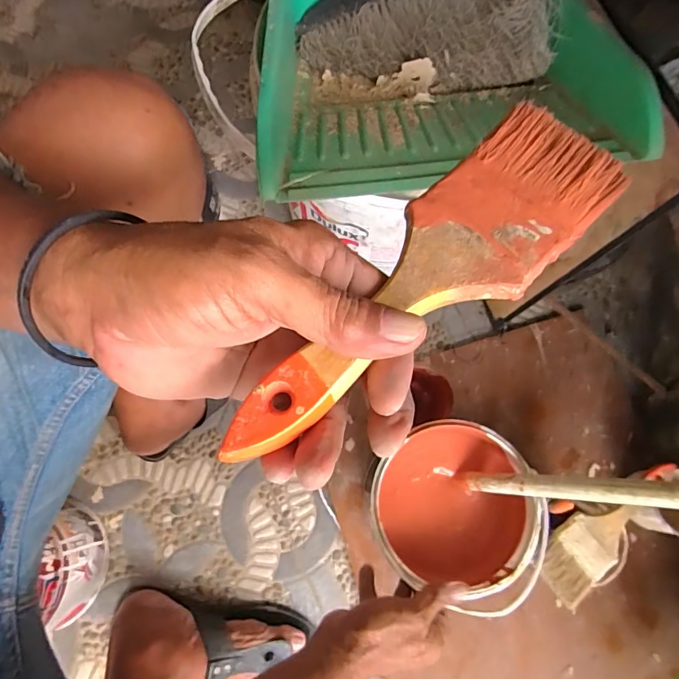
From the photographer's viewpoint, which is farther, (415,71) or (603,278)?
(603,278)

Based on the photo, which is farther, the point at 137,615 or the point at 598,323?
the point at 598,323

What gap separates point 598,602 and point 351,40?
2.565 ft

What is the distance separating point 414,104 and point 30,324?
0.372 meters

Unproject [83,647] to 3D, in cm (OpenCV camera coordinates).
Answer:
(-34.9, 41.9, 60.6)

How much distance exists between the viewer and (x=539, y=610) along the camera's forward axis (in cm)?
61.8

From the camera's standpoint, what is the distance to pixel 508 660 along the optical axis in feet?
1.974

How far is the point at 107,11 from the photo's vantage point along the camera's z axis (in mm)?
890

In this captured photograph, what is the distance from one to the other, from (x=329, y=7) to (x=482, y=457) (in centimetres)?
53.4

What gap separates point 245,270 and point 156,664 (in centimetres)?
54.5

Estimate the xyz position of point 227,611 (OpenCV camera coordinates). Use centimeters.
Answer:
(-15.4, 37.5, 61.4)

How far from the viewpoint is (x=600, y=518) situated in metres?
0.509

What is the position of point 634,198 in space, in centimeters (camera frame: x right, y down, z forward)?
(29.9, -14.2, 45.0)

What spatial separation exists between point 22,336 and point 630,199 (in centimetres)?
56.0

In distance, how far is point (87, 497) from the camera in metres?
0.659

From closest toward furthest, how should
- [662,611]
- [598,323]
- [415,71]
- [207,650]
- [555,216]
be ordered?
[555,216], [415,71], [207,650], [662,611], [598,323]

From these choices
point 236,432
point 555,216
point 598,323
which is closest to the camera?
point 236,432

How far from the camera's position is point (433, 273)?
18.5cm

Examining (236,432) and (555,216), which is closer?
(236,432)

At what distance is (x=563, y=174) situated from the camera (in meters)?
0.194

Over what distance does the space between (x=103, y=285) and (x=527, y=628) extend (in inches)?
27.61

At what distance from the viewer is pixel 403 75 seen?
1.434ft

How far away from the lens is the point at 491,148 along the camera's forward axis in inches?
8.06
